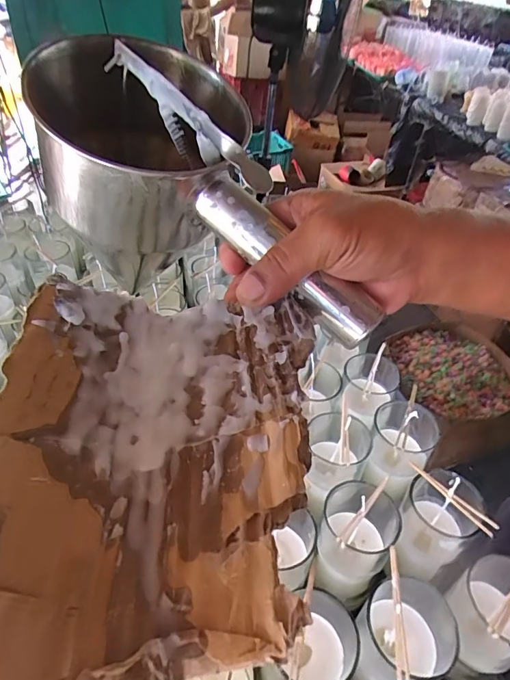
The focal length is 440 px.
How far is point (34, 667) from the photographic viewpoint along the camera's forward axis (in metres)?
0.108

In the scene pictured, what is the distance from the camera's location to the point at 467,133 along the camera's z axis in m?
1.855

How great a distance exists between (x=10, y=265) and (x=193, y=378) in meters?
0.607

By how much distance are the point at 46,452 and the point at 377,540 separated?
1.174 ft

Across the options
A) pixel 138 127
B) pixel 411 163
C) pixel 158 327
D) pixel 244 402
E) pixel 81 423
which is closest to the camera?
pixel 81 423

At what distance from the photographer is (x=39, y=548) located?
0.133m

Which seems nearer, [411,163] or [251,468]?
[251,468]

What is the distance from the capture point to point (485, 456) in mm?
1408

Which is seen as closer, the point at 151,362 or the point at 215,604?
the point at 215,604

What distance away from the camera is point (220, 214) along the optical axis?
254mm

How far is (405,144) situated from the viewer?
2.281 m

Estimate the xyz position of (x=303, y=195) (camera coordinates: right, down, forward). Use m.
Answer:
(0.029, -0.085, 0.261)

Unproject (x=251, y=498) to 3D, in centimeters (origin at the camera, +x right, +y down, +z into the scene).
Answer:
(-0.1, 5.8, 16.3)

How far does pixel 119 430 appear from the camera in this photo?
17.7 centimetres

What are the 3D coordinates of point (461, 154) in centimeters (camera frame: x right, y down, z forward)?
(106.3, -95.1, 228.1)

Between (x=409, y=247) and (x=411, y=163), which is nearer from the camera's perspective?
(x=409, y=247)

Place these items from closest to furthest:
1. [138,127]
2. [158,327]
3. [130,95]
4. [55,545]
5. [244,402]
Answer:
[55,545] → [244,402] → [158,327] → [130,95] → [138,127]

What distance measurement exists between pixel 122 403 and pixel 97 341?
0.034 meters

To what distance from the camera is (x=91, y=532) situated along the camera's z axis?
144 mm

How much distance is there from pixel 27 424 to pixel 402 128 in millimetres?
2503

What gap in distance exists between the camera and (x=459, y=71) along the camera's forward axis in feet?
7.651

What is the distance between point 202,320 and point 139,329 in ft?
0.113

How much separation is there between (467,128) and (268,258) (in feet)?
6.673
